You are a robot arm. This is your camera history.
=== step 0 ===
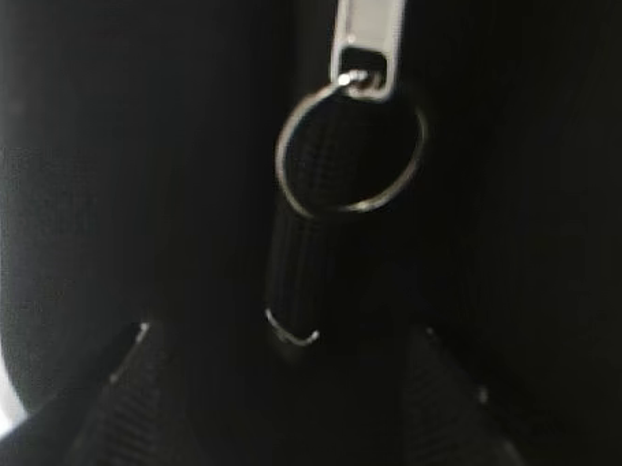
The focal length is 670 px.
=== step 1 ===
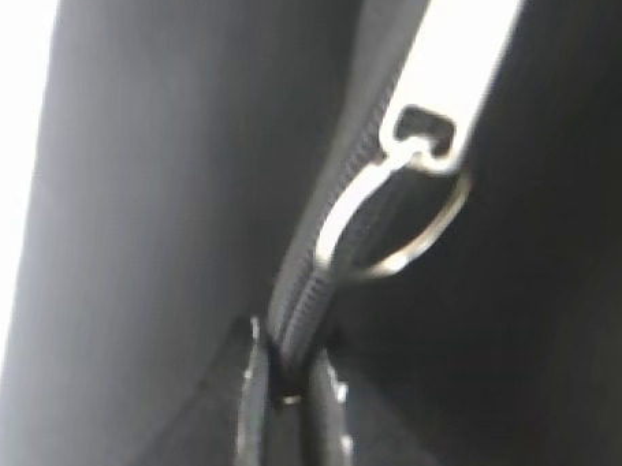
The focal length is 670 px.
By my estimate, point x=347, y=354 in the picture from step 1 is 11 centimeters from the camera.
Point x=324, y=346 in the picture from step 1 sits 11 centimeters from the camera.
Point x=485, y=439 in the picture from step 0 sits 9 centimeters from the camera.
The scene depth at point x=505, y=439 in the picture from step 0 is 8 centimeters.
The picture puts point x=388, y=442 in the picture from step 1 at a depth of 8 centimeters.
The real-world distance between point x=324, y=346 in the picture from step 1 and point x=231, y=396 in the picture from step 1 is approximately 2 centimeters.
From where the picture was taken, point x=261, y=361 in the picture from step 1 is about 10 centimeters away.
